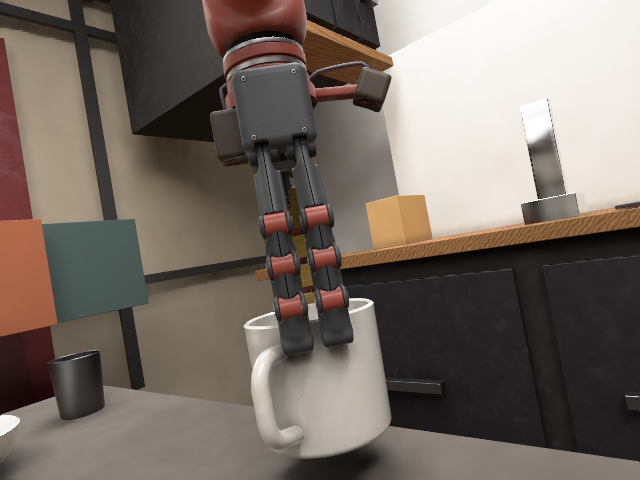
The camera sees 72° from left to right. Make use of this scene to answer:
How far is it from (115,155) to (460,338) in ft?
6.94

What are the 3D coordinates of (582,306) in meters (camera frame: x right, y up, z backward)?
(0.599, -0.152, -0.998)

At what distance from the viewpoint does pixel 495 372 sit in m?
1.14

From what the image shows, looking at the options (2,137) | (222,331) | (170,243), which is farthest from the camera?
(222,331)

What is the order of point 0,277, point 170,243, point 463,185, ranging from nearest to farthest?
point 0,277
point 463,185
point 170,243

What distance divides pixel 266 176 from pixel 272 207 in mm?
25

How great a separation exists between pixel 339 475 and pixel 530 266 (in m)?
0.92

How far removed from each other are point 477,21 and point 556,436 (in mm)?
1505

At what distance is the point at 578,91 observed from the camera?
1541 mm

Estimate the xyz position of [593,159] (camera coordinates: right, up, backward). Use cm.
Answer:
(95.7, 28.2, -153.1)

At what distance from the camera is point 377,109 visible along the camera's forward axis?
34.7cm

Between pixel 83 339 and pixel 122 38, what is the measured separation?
1.54 m

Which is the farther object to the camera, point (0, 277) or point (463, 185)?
point (463, 185)

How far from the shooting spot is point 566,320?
3.352ft

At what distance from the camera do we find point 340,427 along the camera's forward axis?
286mm

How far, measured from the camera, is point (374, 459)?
335mm

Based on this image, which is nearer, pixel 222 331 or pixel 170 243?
pixel 170 243

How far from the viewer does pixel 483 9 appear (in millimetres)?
1720

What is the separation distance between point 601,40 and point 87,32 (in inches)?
94.32

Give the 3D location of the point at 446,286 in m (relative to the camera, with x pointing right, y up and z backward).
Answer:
(0.348, -0.128, -1.205)

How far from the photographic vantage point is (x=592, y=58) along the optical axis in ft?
4.94

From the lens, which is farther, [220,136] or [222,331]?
[222,331]

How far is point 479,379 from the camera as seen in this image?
1169mm
